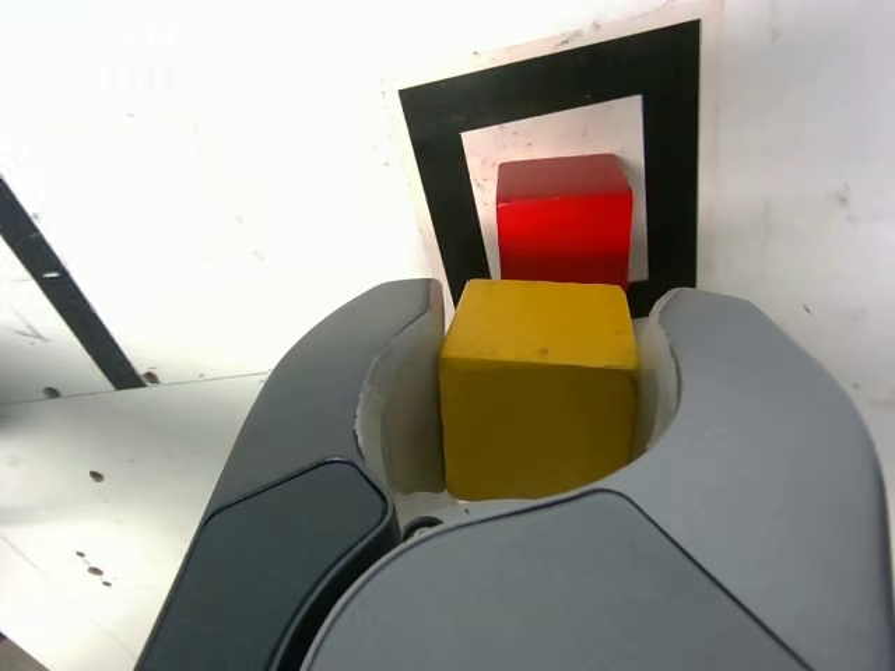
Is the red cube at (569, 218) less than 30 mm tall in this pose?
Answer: no
